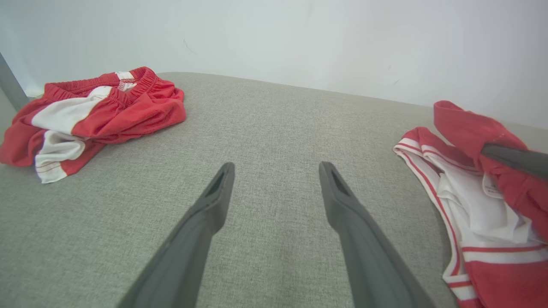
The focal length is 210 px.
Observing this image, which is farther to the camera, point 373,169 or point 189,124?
point 189,124

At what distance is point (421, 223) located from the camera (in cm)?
18.6

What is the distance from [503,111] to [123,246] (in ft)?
2.981

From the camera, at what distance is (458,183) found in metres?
0.197

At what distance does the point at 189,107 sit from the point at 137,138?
92 mm

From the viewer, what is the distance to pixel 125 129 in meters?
0.221

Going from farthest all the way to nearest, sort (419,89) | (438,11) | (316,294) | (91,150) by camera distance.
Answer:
(419,89)
(438,11)
(91,150)
(316,294)

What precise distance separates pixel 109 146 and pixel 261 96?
224 mm

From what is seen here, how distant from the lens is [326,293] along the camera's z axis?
0.145 m

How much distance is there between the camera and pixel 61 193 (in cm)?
18.4

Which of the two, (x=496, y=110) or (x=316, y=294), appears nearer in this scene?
(x=316, y=294)

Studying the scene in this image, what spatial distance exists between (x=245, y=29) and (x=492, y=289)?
0.618 m

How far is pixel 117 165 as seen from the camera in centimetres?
21.0

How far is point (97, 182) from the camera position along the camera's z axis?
0.638 ft

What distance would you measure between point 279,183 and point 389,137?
0.179 m

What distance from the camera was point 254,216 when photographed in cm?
18.0

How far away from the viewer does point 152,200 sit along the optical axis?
0.184 m

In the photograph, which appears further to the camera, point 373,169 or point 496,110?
point 496,110

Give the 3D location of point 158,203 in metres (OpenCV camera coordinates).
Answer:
(-0.101, 0.036, 0.182)

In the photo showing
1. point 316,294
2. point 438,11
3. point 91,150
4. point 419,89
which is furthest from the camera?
point 419,89

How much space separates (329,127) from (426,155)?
0.385ft

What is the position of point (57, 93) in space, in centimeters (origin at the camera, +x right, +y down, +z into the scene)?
(-25.3, -8.2, 23.1)

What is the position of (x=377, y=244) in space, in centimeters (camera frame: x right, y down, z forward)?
(3.3, 2.6, 6.6)
